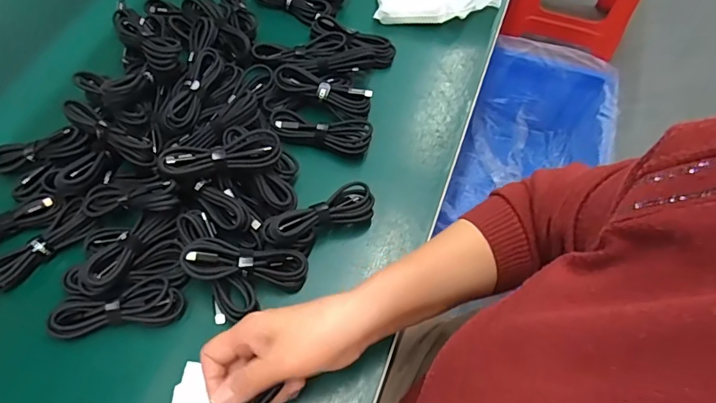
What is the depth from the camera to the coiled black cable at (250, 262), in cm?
41.8
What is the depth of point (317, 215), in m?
0.429
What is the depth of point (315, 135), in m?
0.499
